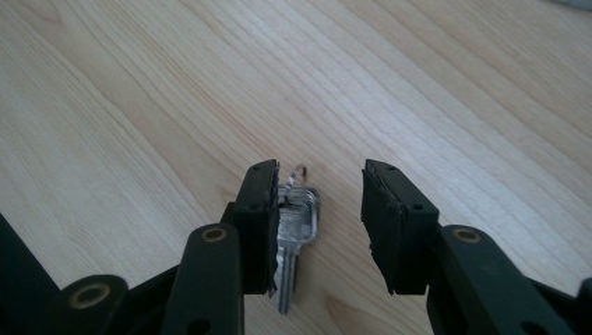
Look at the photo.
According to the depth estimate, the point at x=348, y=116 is fifteen centimetres from the camera.
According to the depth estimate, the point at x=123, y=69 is seventeen centimetres from the camera.
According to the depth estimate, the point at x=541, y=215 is thirteen centimetres from the camera.
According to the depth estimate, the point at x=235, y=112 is sixteen centimetres from the camera.
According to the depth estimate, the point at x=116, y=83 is seventeen centimetres from the camera.
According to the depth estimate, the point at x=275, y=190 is nine centimetres from the camera.
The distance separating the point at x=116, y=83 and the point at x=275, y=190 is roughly thirteen centimetres.
